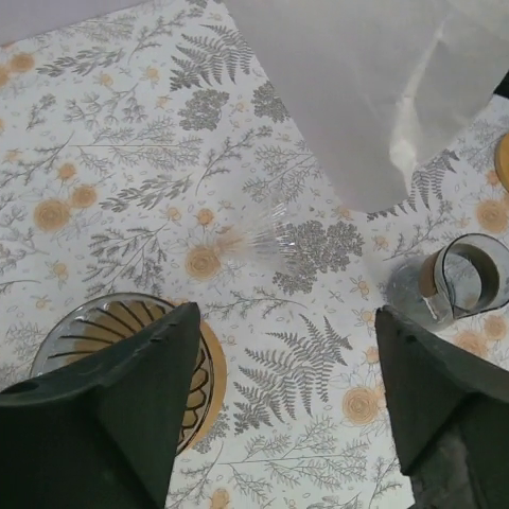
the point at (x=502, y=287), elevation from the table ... 4.5 inches
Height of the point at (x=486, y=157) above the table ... 0.0 inches
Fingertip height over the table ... 12.6 inches
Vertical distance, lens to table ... 18.5 inches
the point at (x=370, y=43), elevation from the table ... 15.2 inches
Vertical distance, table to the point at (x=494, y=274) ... 4.1 inches
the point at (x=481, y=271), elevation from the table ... 3.5 inches
